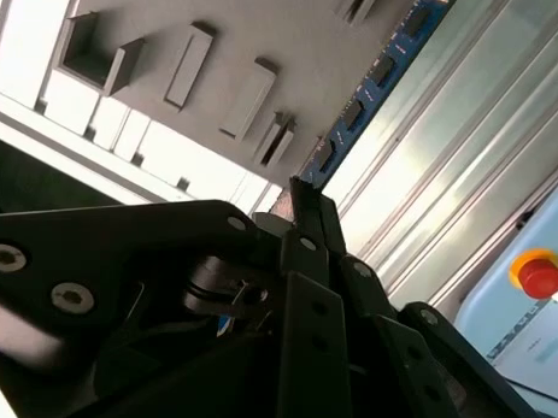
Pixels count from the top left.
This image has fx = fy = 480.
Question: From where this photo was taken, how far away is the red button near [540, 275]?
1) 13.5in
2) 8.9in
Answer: 1

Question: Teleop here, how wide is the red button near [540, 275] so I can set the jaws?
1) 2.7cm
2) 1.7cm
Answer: 1

